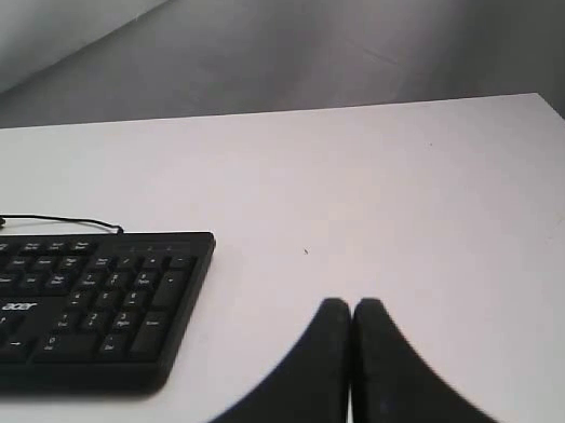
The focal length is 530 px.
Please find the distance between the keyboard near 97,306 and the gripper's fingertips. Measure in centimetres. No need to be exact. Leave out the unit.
26

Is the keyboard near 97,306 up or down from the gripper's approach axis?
down

